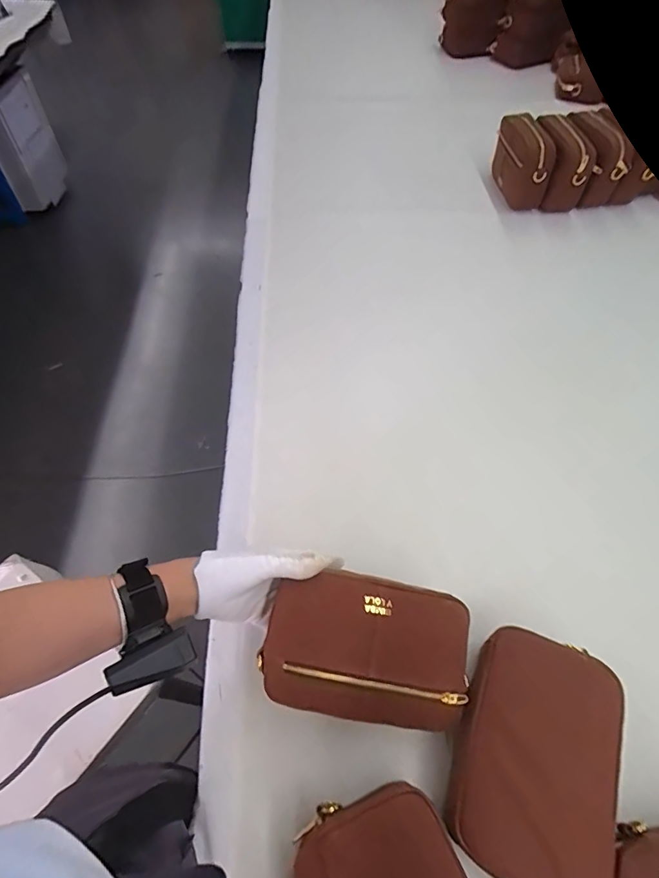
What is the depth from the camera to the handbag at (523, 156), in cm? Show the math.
Opposite edges: (531, 115), (513, 211)
Real size across the line of sight ~ 19.9 cm
Size in pixels = sqrt((531 - 513)**2 + (211 - 115)**2) = 98 px
Focal length ~ 450 px
Depth = focal length * real size / size in pixels = 450 * 19.9 / 98 = 91.4 cm
